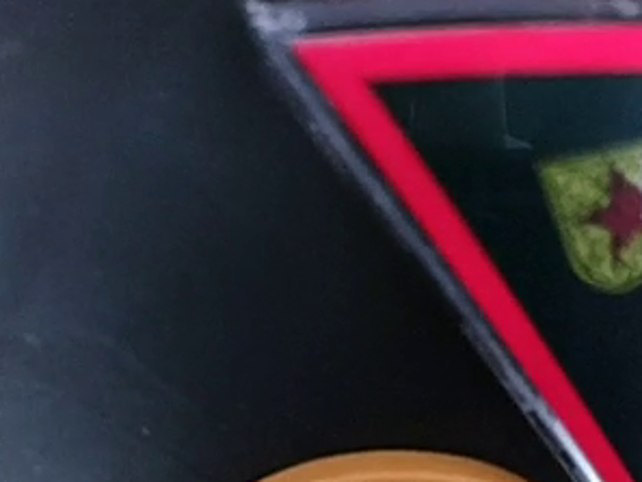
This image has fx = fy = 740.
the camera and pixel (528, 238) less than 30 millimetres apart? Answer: no
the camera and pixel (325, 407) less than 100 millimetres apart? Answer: yes
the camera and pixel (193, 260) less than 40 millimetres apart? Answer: no
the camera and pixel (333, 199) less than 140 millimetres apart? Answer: yes
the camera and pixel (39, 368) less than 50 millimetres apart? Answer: no
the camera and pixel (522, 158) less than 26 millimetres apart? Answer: no
